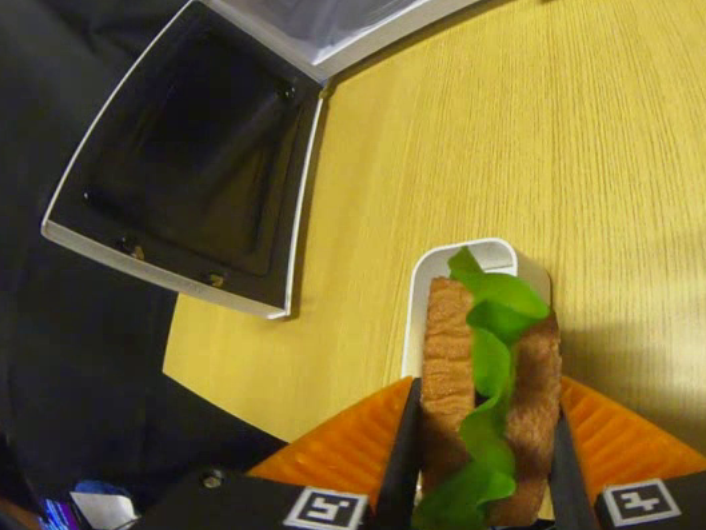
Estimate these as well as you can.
I'm trying to tell which is farther from the camera, the surface at (x=418, y=184) or the surface at (x=614, y=327). Format: JSON
Answer: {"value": "surface at (x=418, y=184)"}
does the surface at (x=166, y=84) sit further than 0.16 m away from the lens
Format: JSON
Answer: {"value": true}
Looking at this photo, what's the depth of the surface at (x=112, y=277) in m? Format: JSON
Answer: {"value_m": 1.069}
Next, the distance between the surface at (x=251, y=164) and the surface at (x=418, y=184). I need it in m. Format: JSON
Answer: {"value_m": 0.185}
Is distance camera to the surface at (x=685, y=351) smaller than 0.09 m? Format: JSON
Answer: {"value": false}
Estimate depth: the surface at (x=251, y=164). I need it in m. Format: JSON
Answer: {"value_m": 0.425}
What's the range from the camera to the surface at (x=318, y=390) in m? Format: JSON
Answer: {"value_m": 0.370}
